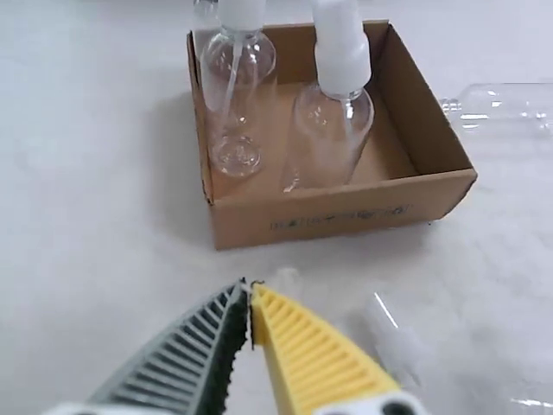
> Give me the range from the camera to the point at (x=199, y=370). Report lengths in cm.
8.8
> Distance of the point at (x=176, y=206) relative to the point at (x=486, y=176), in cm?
24.1
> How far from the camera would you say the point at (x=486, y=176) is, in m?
0.306
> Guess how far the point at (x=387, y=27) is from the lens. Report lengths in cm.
33.0
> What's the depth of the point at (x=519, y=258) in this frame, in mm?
270
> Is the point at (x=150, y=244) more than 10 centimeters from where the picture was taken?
Yes
